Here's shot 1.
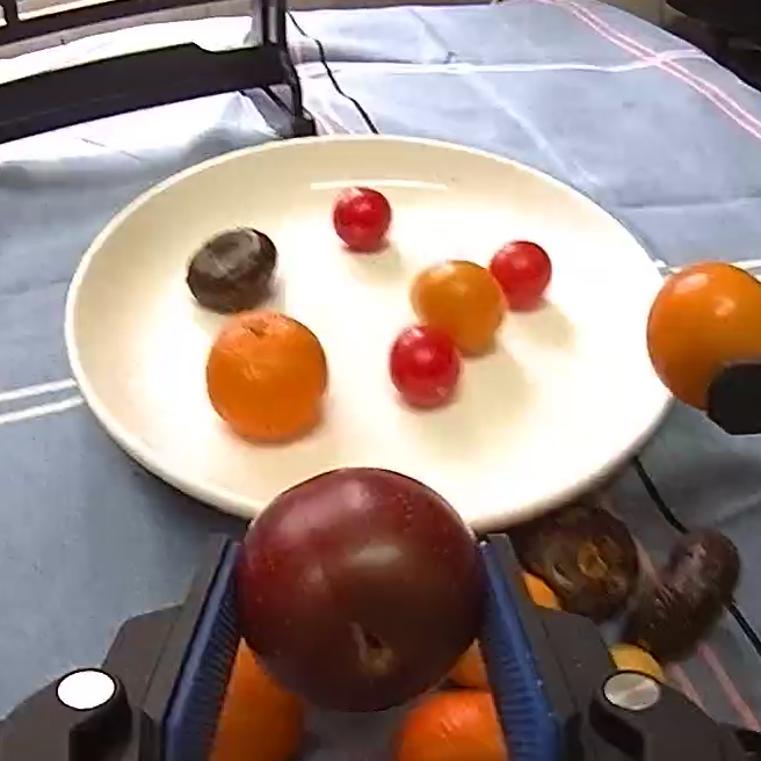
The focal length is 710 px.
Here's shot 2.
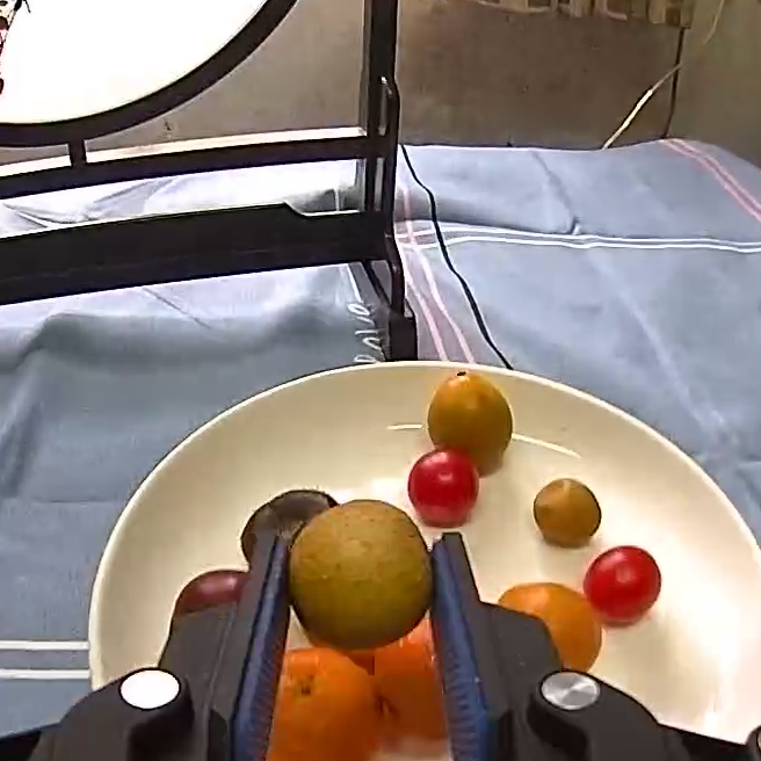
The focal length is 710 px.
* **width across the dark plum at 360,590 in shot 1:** 3.9 cm
